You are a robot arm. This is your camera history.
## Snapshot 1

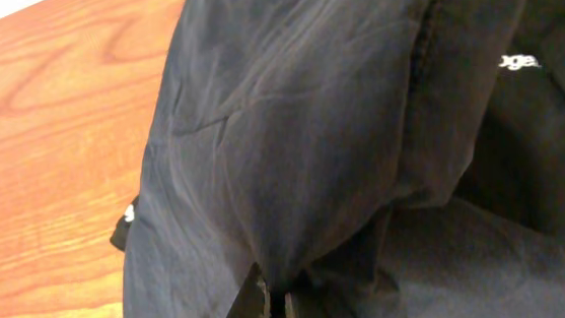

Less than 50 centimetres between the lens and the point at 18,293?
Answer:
Yes
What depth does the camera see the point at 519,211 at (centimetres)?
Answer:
24.0
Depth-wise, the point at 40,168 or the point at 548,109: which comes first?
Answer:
point at 548,109
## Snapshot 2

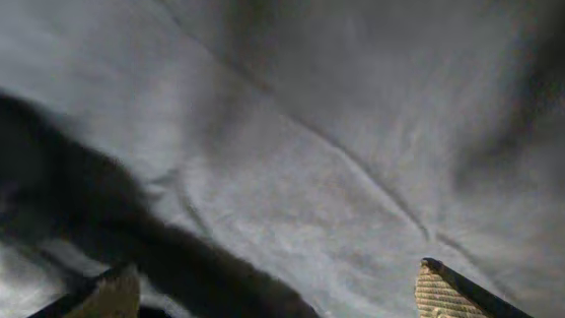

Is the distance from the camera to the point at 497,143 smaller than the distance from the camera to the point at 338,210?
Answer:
Yes
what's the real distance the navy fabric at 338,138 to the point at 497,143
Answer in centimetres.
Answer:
5.1
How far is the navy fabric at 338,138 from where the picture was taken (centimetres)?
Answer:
11.6
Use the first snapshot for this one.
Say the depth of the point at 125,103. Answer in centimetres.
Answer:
32.1
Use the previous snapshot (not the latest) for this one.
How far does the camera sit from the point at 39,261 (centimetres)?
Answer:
31.6
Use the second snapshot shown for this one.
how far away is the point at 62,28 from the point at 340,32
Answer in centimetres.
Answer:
9.2
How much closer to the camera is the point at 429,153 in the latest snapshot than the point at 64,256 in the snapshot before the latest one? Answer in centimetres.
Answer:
19.8
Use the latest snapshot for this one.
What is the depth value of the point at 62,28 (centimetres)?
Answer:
10.9
